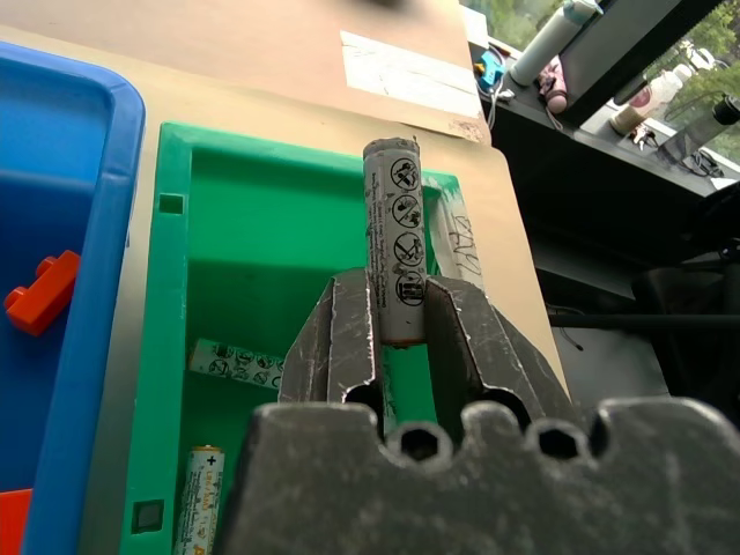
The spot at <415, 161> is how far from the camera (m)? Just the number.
0.109

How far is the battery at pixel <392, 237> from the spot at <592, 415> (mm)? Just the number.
57

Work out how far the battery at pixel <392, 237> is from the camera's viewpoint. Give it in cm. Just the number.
10.5

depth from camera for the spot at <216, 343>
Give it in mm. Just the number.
212

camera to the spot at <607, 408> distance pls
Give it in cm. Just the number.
6.2

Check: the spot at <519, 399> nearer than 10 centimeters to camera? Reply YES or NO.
YES.

